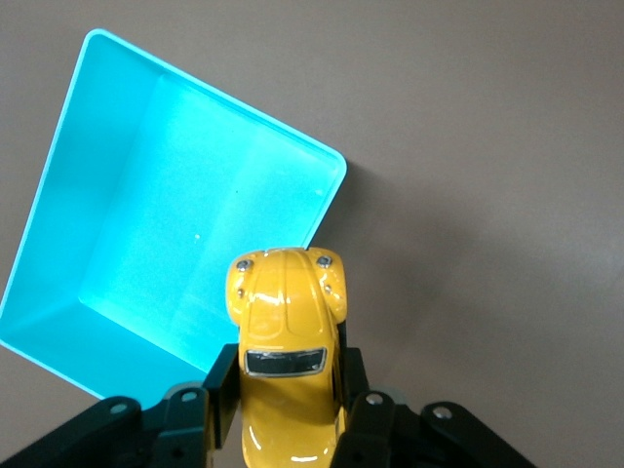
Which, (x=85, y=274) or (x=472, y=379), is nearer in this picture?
(x=472, y=379)

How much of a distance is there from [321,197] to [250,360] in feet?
0.929

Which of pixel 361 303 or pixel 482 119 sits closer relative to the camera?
pixel 482 119

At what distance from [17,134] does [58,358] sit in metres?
0.267

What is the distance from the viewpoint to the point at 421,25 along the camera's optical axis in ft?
1.199

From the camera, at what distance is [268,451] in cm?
14.2

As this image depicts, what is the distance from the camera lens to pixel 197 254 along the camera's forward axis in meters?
0.439

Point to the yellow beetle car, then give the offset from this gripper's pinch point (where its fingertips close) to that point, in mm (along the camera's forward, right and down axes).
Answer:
[287, 331], offset (-23, 0, -27)

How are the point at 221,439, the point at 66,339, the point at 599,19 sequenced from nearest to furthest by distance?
1. the point at 221,439
2. the point at 599,19
3. the point at 66,339

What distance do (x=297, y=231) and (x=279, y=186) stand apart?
2.08 inches

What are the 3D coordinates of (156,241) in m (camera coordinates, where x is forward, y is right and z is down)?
(0.443, -0.186, 0.004)

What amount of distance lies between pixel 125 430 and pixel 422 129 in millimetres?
361

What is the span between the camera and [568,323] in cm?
39.7

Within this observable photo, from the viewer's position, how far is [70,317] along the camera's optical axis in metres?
0.445

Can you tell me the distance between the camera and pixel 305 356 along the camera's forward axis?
0.460 ft

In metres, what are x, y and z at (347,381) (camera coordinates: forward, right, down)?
(0.131, 0.011, 0.050)

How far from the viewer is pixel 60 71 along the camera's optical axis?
42.1cm

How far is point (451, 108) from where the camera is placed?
1.230ft
